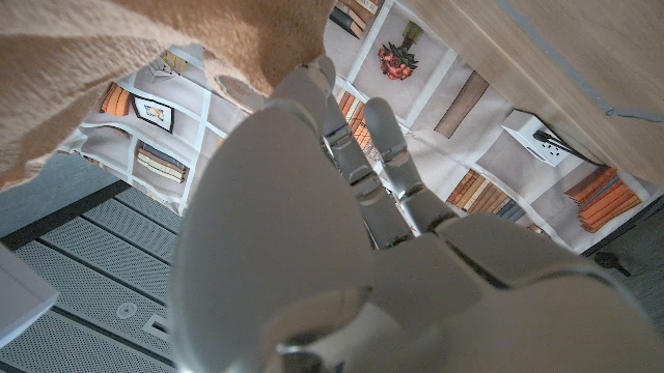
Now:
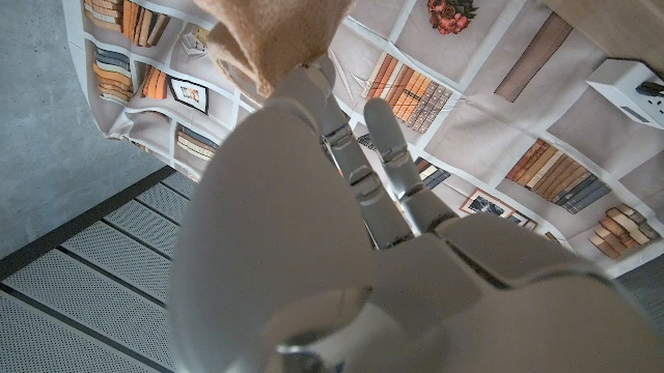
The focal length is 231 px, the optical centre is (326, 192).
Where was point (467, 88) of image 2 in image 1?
[412, 125]
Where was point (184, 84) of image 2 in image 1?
[148, 103]
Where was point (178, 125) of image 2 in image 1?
[139, 142]
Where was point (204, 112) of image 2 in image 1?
[169, 131]
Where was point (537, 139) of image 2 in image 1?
[469, 169]
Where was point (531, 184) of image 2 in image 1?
[467, 207]
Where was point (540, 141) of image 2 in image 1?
[471, 171]
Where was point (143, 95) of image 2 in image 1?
[102, 111]
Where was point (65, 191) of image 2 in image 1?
out of view
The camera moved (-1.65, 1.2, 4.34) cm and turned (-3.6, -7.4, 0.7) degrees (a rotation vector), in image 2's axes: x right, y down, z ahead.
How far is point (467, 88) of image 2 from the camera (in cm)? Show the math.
Match in image 1: (412, 125)
Lens distortion: small, but non-square pixels can throw off triangulation
Estimated depth: about 52.6 cm
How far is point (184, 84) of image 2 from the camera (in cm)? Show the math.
Match in image 1: (148, 103)
Lens distortion: small, but non-square pixels can throw off triangulation
Estimated depth: about 66.3 cm
